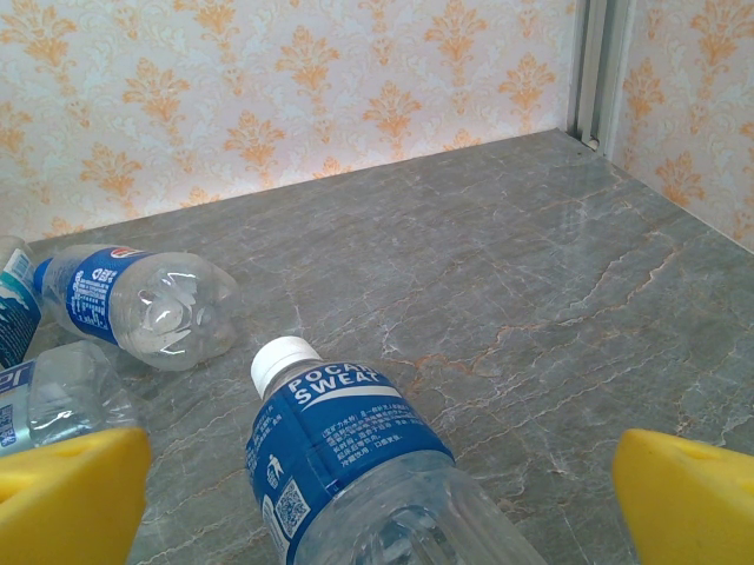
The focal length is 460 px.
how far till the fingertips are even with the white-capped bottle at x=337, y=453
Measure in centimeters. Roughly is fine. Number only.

3

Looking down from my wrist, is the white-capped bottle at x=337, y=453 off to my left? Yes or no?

Yes.

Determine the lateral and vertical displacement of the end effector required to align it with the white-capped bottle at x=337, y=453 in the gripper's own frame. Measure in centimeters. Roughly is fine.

left by 1, down by 3

